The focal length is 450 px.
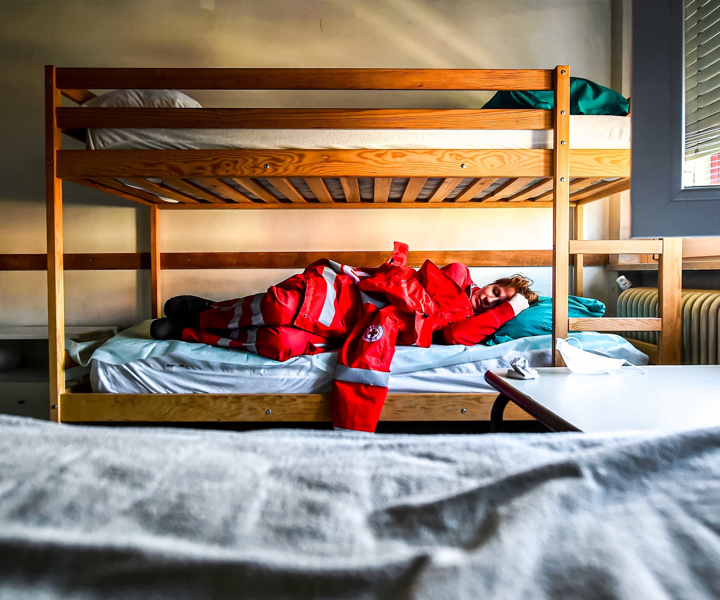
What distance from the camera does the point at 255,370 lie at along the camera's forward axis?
1.56 meters

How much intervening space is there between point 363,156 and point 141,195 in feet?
4.18

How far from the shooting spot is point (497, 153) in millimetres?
1486

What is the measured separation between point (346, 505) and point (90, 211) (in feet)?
8.82

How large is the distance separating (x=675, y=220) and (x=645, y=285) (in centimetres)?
186

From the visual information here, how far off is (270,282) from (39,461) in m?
2.20

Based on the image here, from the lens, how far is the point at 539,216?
245 centimetres

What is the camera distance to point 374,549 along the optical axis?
23 cm

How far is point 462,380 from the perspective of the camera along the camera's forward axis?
155 centimetres

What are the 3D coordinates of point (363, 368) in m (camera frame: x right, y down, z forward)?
(0.01, 0.23, 1.48)

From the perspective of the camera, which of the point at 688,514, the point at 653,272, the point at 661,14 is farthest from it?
the point at 653,272

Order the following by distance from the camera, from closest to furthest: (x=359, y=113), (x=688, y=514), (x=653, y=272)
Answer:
1. (x=688, y=514)
2. (x=359, y=113)
3. (x=653, y=272)

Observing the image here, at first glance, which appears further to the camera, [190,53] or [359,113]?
[190,53]

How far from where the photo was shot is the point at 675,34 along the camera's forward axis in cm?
74

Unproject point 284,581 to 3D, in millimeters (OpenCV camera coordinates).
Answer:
(-36, 134, 212)

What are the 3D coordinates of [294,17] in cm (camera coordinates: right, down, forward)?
(-35, -150, 237)

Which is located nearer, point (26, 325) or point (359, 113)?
point (359, 113)

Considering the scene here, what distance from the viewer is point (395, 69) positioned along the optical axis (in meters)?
1.47

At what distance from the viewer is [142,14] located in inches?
93.4

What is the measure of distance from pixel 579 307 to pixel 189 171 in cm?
159

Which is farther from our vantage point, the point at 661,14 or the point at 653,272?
the point at 653,272

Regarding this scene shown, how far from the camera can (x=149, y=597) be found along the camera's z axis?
206 mm

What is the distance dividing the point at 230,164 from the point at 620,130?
1329mm
